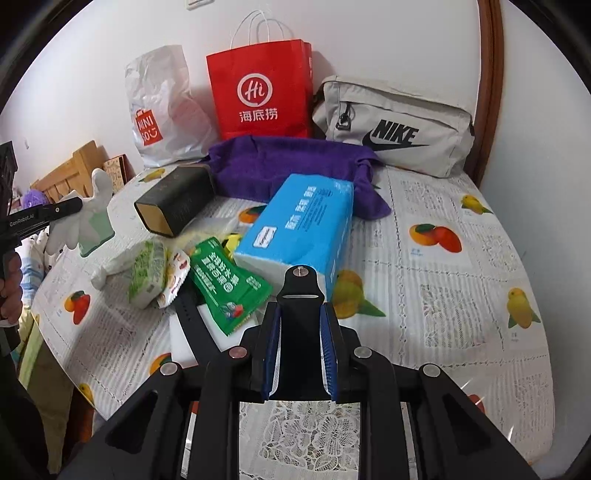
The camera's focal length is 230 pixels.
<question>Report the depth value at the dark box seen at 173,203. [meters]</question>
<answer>I'd estimate 0.285 m.</answer>
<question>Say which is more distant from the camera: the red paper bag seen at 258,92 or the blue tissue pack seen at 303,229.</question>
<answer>The red paper bag is the more distant one.</answer>
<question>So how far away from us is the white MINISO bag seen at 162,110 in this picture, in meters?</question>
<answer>Its depth is about 0.383 m.</answer>
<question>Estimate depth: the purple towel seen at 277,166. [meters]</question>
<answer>Roughly 0.435 m.</answer>
